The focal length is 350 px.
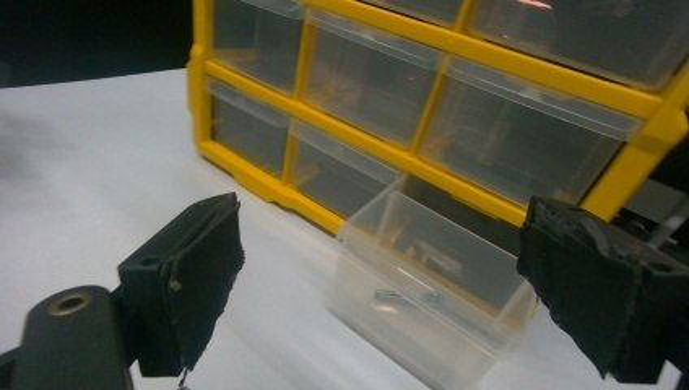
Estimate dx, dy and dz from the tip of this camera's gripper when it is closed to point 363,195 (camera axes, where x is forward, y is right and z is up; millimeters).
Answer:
(217, 9, 5)

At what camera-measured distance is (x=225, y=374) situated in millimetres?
234

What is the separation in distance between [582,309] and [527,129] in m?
0.183

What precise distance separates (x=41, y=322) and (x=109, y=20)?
0.663 meters

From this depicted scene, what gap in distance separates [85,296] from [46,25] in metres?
0.631

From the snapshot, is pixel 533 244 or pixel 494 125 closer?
pixel 533 244

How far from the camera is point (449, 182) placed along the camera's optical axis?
27.0cm

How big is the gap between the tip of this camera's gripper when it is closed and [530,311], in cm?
13.9

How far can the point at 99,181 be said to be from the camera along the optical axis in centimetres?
36.1

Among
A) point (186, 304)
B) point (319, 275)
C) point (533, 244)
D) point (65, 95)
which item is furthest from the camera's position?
point (65, 95)

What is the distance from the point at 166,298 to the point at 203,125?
38.0cm

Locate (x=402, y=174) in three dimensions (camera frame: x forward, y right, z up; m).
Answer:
(0.284, 0.047, 0.016)

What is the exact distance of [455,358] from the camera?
21.5 centimetres

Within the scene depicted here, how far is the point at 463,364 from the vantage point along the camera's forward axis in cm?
21.5

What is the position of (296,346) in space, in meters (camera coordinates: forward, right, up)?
(0.260, -0.035, -0.113)

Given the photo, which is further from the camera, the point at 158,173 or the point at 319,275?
the point at 158,173

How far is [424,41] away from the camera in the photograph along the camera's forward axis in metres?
0.239

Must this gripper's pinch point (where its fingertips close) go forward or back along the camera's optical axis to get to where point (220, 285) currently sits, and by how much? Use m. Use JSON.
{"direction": "back", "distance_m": 0.031}

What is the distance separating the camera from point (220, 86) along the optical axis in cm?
36.4

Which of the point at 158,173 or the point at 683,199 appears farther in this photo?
the point at 683,199

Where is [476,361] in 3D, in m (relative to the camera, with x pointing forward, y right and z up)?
(0.207, 0.079, -0.099)

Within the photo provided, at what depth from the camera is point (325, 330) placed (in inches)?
10.88

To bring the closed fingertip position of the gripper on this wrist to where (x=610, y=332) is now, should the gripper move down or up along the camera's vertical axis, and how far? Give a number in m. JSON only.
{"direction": "down", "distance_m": 0.020}

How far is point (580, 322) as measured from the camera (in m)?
0.075

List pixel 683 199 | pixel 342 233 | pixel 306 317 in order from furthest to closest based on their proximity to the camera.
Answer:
pixel 683 199 > pixel 306 317 > pixel 342 233

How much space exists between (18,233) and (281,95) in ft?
0.816

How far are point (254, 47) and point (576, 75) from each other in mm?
264
